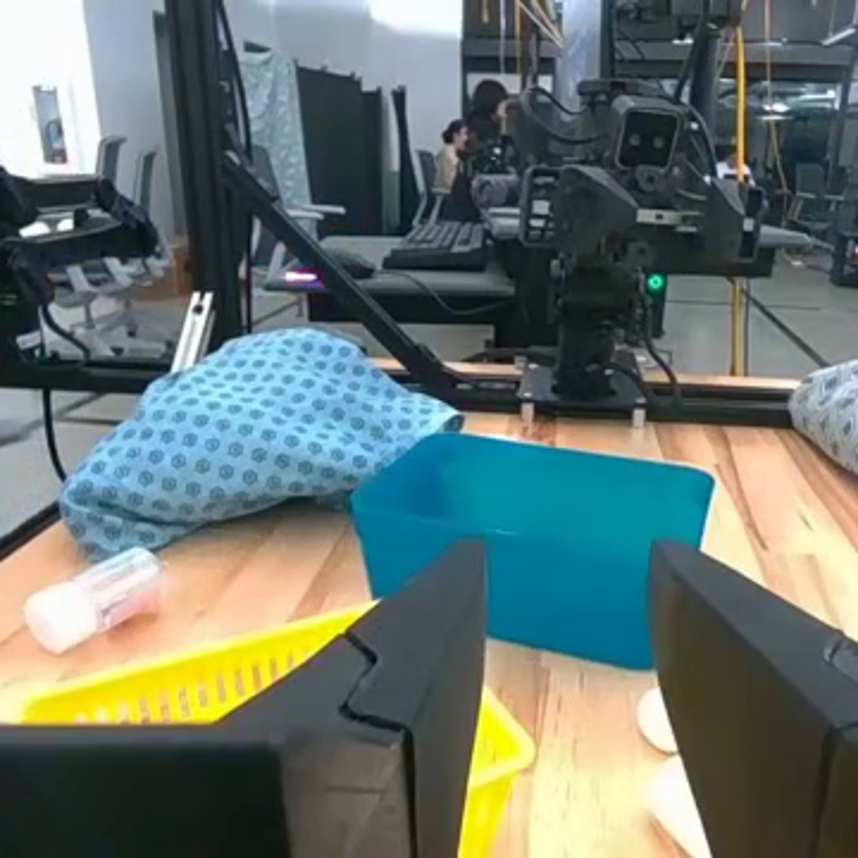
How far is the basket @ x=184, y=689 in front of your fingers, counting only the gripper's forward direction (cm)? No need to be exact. 15 centimeters
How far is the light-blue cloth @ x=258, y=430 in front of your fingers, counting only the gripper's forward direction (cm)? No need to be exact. 37 centimeters
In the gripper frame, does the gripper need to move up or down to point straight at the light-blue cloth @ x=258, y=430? Down
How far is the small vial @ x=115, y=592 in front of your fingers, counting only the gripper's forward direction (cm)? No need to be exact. 25 centimeters
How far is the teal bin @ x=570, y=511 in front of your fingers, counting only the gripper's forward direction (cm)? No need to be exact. 35 centimeters
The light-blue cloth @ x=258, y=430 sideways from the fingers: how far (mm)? Left 172 millimeters
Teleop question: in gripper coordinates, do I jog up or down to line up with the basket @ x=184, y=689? Down
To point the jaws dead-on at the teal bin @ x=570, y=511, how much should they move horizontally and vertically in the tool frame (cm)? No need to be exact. Right 3 centimeters, down 16 centimeters
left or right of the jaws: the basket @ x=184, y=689 Left
